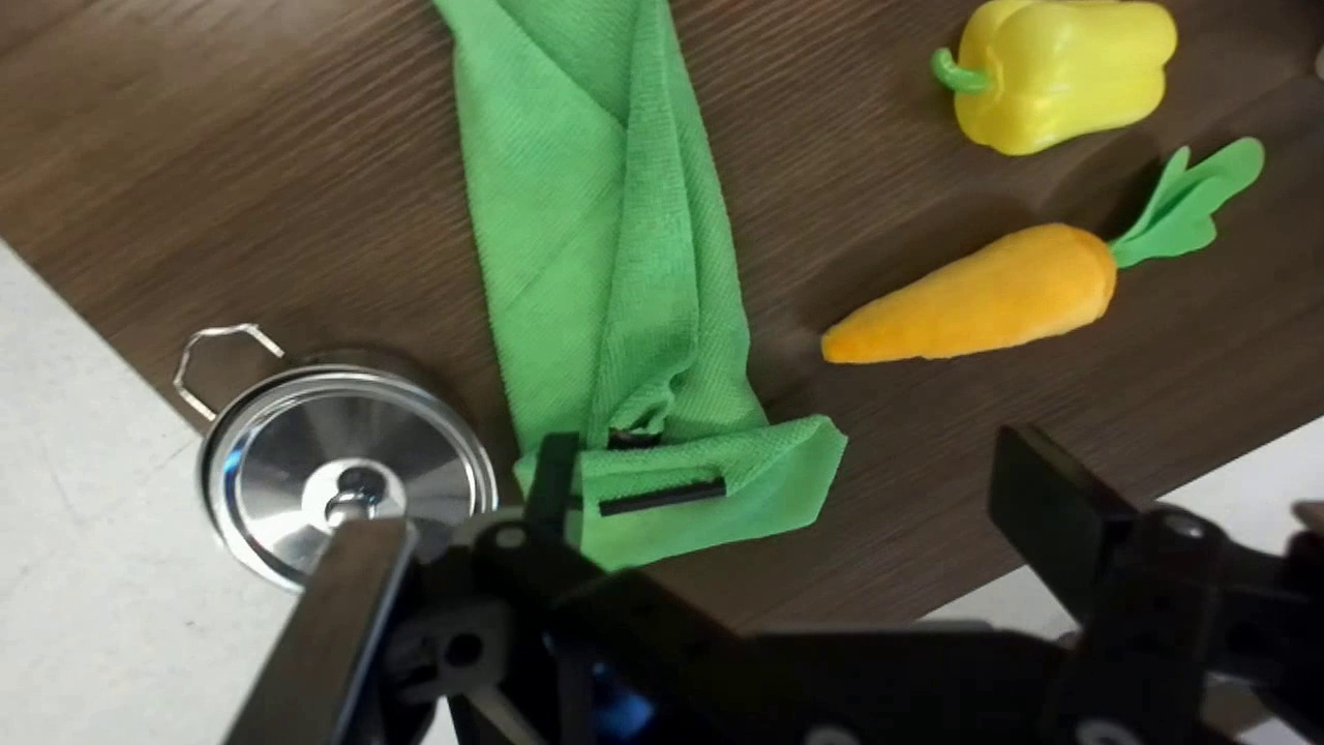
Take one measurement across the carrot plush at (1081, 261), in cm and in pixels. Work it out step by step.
Actual size ≈ 16.4 cm
Edge pixels: (880, 361), (1258, 175)
Size in the image = √((1258 − 880)² + (361 − 175)²) = 421 px
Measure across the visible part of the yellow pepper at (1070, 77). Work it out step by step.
Actual size ≈ 7.4 cm
Edge pixels: (937, 77), (1164, 77)
Size in the image = 1164 − 937 = 227 px
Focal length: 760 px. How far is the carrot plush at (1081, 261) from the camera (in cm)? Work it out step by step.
Depth = focal length × actual size / size in the image = 760 × 16.4 / 421 = 29.6 cm
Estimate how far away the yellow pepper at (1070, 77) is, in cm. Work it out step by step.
Depth = focal length × actual size / size in the image = 760 × 7.4 / 227 = 24.8 cm
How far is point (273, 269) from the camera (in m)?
0.282
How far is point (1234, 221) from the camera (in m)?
0.308
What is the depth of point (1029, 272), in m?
0.282
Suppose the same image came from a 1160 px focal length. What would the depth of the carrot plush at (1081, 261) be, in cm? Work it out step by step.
Depth = focal length × actual size / size in the image = 1160 × 16.4 / 421 = 45.2 cm
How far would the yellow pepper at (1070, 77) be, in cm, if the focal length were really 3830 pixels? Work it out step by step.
Depth = focal length × actual size / size in the image = 3830 × 7.4 / 227 = 124.9 cm
